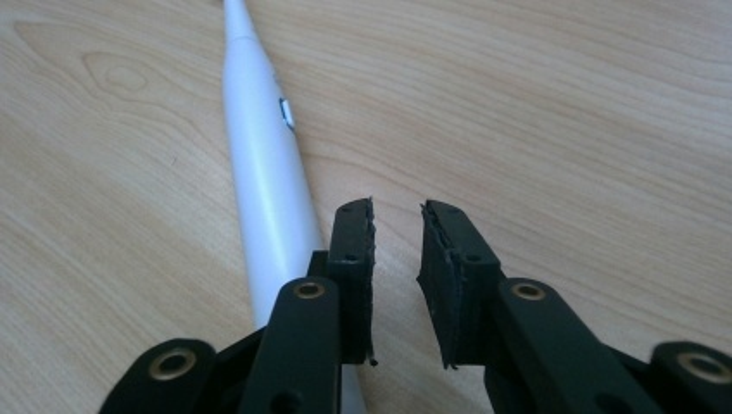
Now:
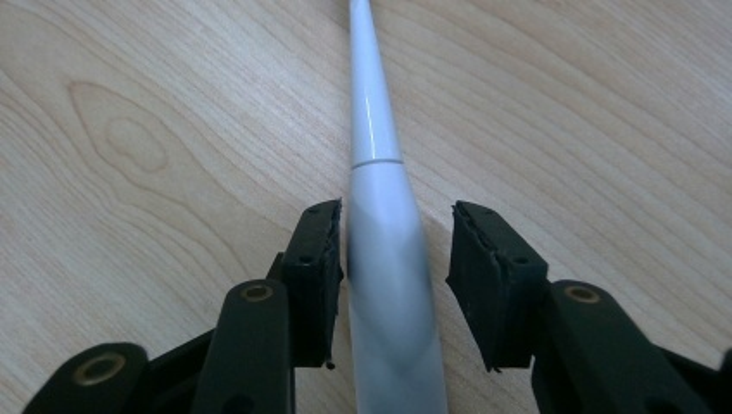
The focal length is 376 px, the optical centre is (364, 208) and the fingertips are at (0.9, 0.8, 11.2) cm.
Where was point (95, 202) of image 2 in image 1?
[96, 114]
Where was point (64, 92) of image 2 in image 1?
[79, 60]
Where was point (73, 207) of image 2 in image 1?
[80, 120]
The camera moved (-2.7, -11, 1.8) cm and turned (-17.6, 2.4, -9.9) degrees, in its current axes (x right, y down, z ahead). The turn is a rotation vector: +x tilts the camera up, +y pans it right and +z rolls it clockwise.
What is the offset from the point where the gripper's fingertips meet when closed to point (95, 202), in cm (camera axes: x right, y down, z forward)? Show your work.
In image 1: (96, 114)
Lens distortion: small
Corrected for the turn = (96, 114) rotated by (17.6, -2.4, 9.9) degrees = (59, -89)
Parallax in y = -89 - 202 = -291 px
Pixels from centre = -89 - 208 = -297 px
Depth = (focal length * move down - pixels from centre * move ahead) / parallax = (376 * (-11) - (-297) * 1.8) / (-291) = (-4136 - (-534.6)) / (-291) = -3601.4 / (-291) = 12.4 cm
Right of the camera = (x - centre x) * depth / focal length = (95 - 364) * 12.4 / 376 = -8.9 cm
Down from the camera = (y - centre y) * depth / focal length = (202 - 208) * 12.4 / 376 = -0.2 cm
Offset = (right, down, depth) - fingertips = (-8.9, -0.2, 12.4) - (0.9, 0.8, 11.2) = (-9.8, -1.0, 1.2) cm
Would closing now pinch that exact spot? no
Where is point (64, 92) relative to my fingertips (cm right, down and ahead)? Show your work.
In image 1: (79, 60)
Lens distortion: small
Corrected for the turn = (79, 60) rotated by (17.6, -2.4, 9.9) degrees = (32, -174)
Parallax in y = -174 - 92 = -266 px
Pixels from centre = -174 - 208 = -382 px
Depth = (focal length * move down - pixels from centre * move ahead) / parallax = (376 * (-11) - (-382) * 1.8) / (-266) = (-4136 - (-687.6)) / (-266) = -3448.4 / (-266) = 13.0 cm
Right of the camera ~ -10.5 cm
Down from the camera ~ -4.1 cm
Offset = (right, down, depth) - fingertips = (-10.5, -4.1, 13.0) - (0.9, 0.8, 11.2) = (-11.4, -4.9, 1.8) cm
Would closing now pinch that exact spot? no
